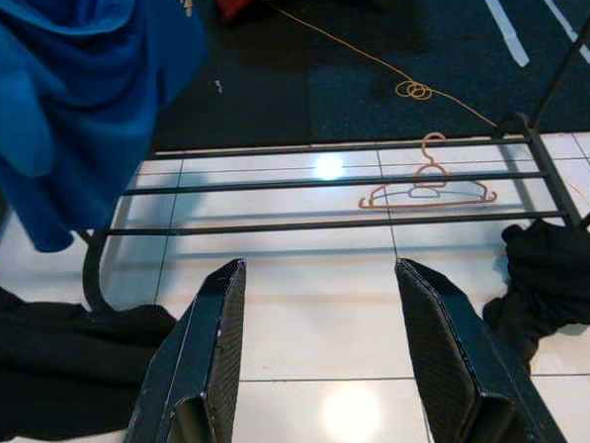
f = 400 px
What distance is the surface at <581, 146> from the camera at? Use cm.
About 113.6 cm
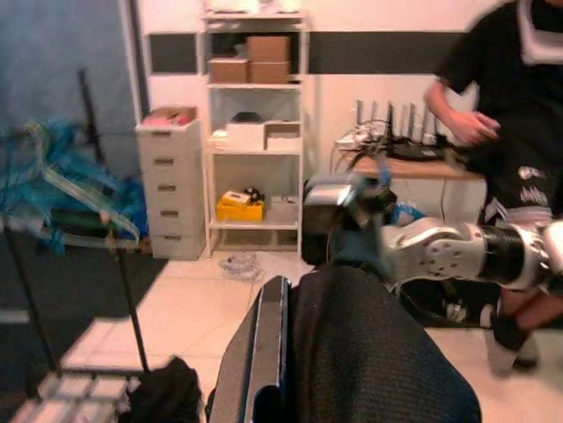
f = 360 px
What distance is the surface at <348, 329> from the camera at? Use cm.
About 8.1 cm
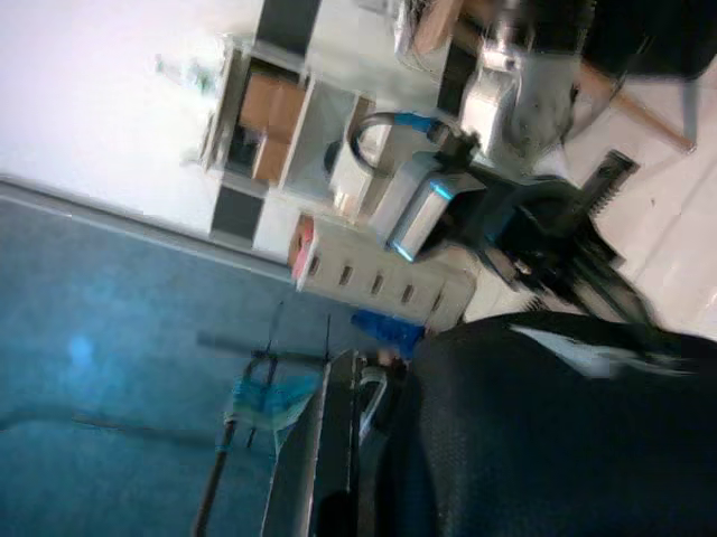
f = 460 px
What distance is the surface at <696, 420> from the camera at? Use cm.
About 10.2 cm
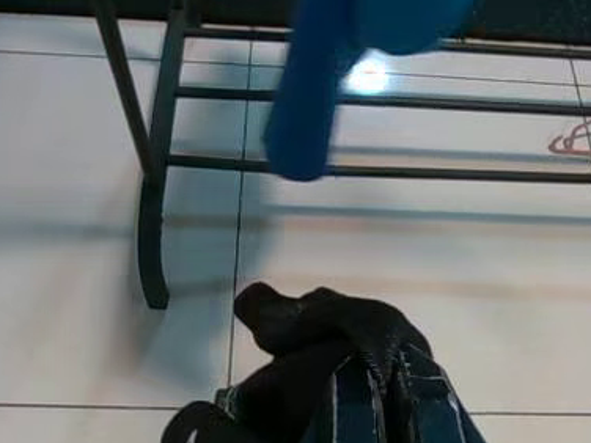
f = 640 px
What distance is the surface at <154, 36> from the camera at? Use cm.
About 108.0 cm
